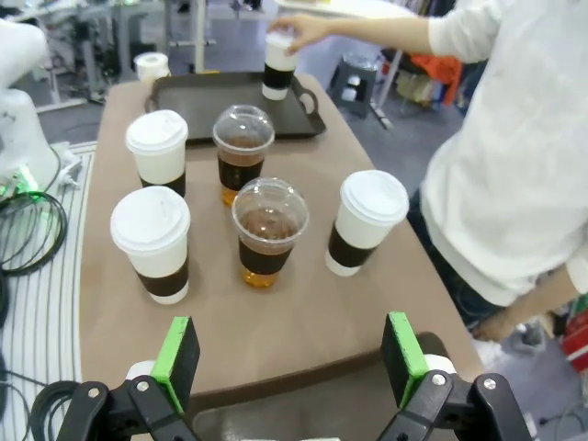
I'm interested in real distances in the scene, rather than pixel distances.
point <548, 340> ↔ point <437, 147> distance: 1.70 m
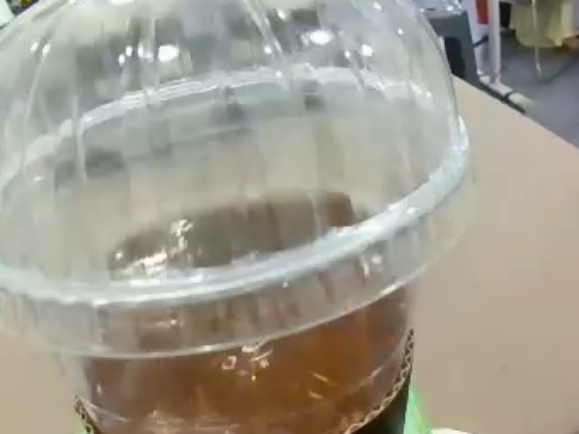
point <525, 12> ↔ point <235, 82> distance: 3.07 m
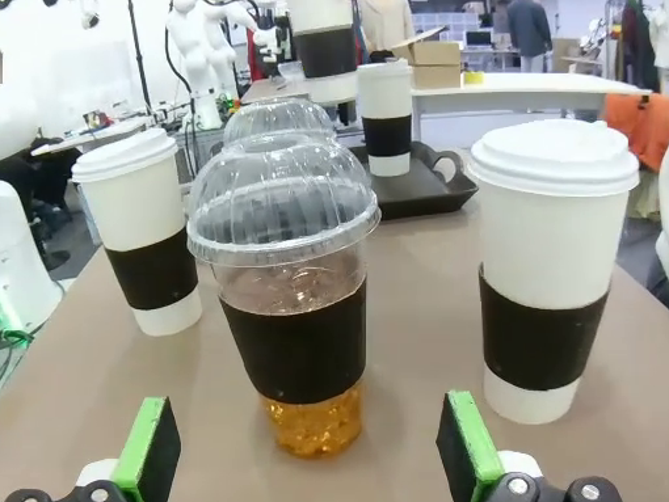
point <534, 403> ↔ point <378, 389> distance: 0.11 m
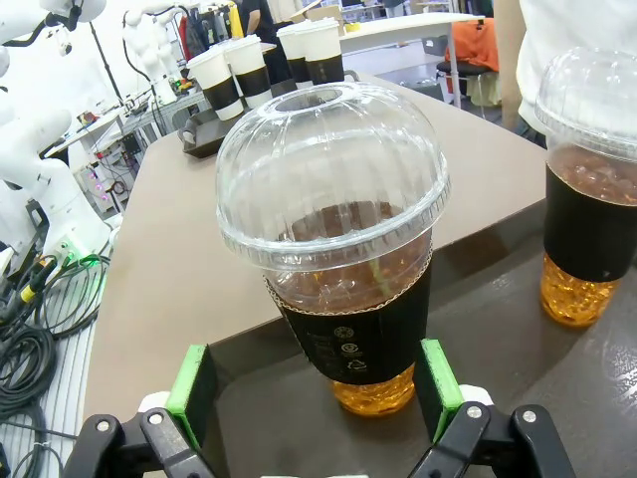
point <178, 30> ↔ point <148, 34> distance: 2.15 m
